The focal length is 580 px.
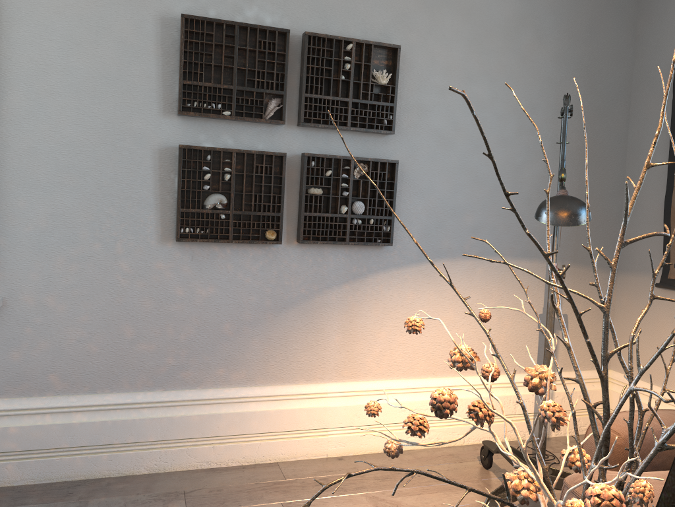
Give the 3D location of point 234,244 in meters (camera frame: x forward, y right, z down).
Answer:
(2.66, -0.47, -0.02)

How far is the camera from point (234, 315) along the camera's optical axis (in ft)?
8.81

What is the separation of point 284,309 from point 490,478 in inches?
48.2

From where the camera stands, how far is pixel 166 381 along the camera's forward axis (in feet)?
8.57

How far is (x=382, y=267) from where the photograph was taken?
2.90 m

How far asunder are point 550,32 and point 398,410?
6.98 ft

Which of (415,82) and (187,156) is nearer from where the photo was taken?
(187,156)

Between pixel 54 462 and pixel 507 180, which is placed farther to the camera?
pixel 507 180

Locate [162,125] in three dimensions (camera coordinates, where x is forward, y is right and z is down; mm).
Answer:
(2526, -756, -538)

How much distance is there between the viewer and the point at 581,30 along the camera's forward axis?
3157 mm

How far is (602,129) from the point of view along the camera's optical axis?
3.25m

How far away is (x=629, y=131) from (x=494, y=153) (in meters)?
0.88

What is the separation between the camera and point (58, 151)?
94.8 inches

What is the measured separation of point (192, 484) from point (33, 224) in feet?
4.18

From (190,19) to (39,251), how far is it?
115cm

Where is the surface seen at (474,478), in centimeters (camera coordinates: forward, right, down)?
(267, 63, 105)

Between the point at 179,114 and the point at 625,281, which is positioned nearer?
the point at 179,114

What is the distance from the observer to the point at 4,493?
7.68ft

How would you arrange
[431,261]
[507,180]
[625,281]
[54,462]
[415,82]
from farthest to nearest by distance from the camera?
[625,281], [507,180], [415,82], [54,462], [431,261]

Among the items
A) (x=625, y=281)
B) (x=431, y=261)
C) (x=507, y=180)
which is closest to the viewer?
(x=431, y=261)

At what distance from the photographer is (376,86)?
2.80 meters

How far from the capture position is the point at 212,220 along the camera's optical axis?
8.57 ft

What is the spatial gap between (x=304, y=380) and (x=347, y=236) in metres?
0.73
